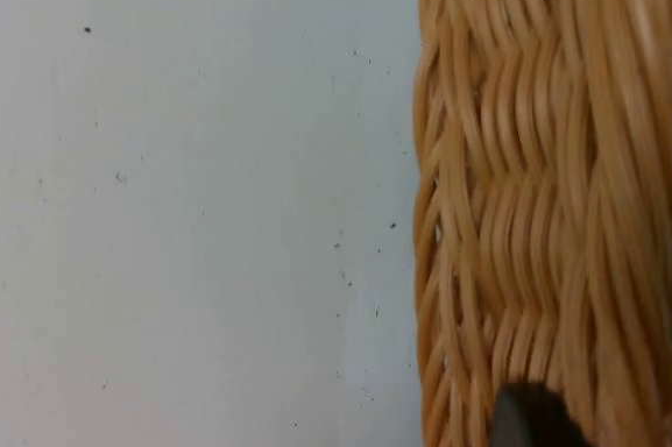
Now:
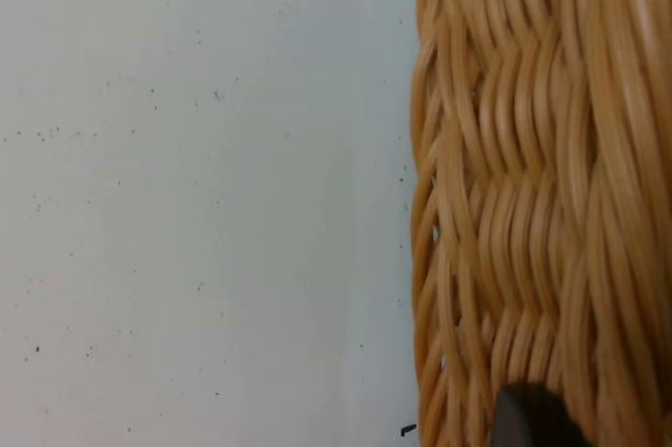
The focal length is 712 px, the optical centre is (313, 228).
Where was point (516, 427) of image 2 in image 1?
on the gripper
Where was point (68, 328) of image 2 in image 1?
out of view
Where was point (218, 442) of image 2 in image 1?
out of view
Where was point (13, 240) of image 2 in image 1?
out of view
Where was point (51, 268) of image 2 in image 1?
out of view
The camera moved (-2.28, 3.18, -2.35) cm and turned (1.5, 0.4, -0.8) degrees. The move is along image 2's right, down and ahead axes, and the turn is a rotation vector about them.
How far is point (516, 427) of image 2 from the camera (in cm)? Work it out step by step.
Match in image 1: it moves with the camera, so can't triangulate
Depth ≈ 10.3 cm
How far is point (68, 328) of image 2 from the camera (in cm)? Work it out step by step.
Match in image 1: out of view, so can't triangulate
Depth ≈ 21.8 cm
